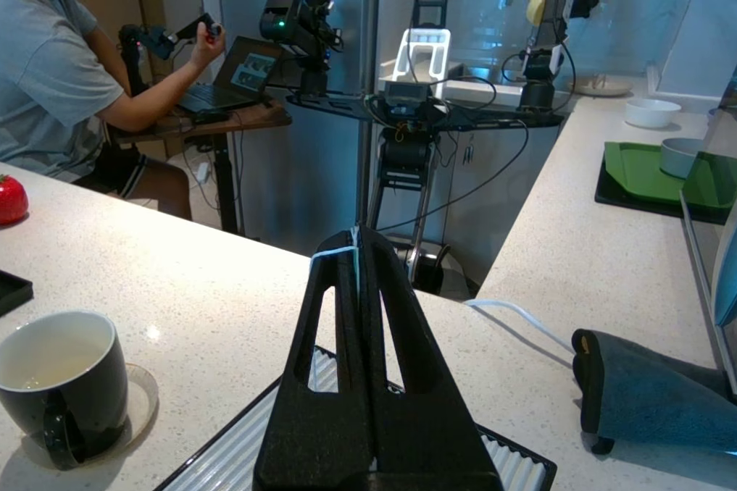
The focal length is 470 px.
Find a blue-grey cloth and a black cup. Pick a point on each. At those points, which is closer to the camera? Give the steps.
Blue-grey cloth: at (38, 84), depth ≈ 115.3 cm
Black cup: at (44, 363), depth ≈ 37.9 cm
Comparison: 37.9 < 115.3
Closer: black cup
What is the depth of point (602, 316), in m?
0.52
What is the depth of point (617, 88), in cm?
137.5
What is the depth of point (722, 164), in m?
0.59
